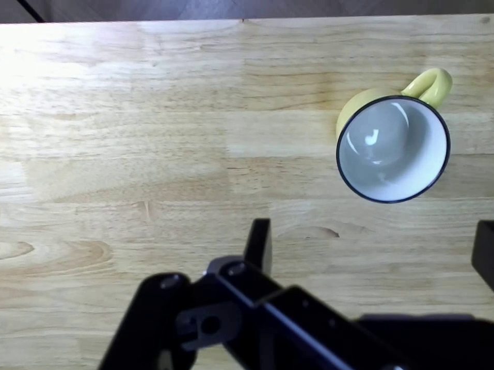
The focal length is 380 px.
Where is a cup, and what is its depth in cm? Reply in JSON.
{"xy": [392, 130], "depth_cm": 39.6}
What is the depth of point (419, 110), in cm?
32.8
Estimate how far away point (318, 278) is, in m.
0.476
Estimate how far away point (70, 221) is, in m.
0.447
